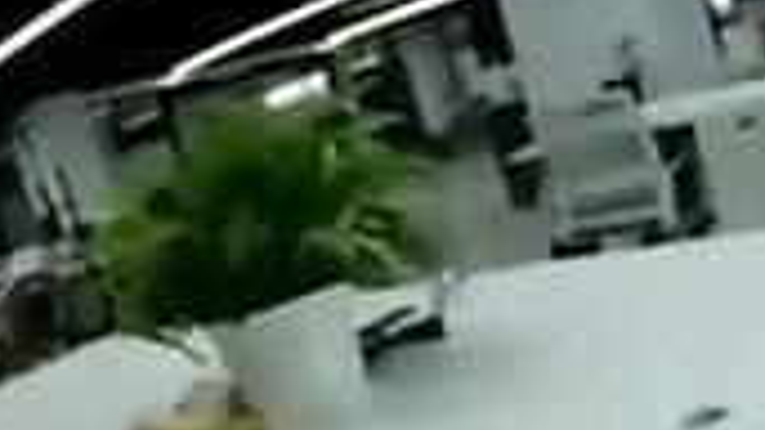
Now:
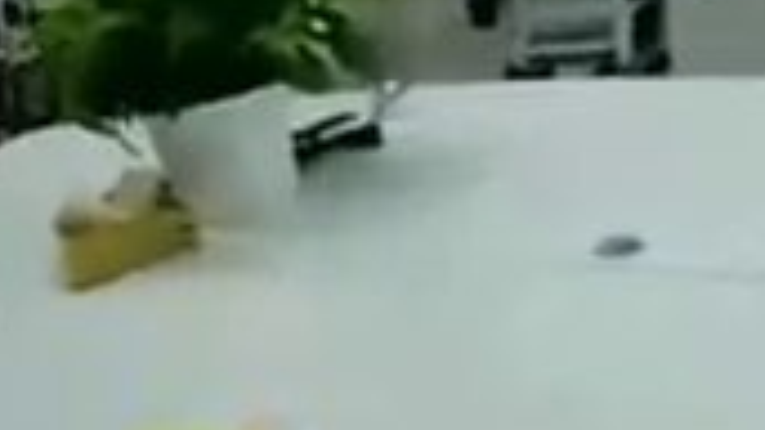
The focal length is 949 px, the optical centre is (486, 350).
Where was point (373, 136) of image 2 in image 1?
[437, 328]
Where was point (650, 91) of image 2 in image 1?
[704, 254]
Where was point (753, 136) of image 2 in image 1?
out of view
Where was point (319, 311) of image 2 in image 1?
out of view
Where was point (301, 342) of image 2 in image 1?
out of view
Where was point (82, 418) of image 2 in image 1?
out of view
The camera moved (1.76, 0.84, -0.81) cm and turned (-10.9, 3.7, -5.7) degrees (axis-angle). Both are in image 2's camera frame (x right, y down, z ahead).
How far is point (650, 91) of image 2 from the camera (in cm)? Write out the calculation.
In image 1: (704, 254)
Lens distortion: too large to triangulate
Estimated depth ≈ 114.1 cm
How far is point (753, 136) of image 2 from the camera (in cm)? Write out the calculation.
In image 1: out of view, so can't triangulate
Estimated depth ≈ 90.4 cm
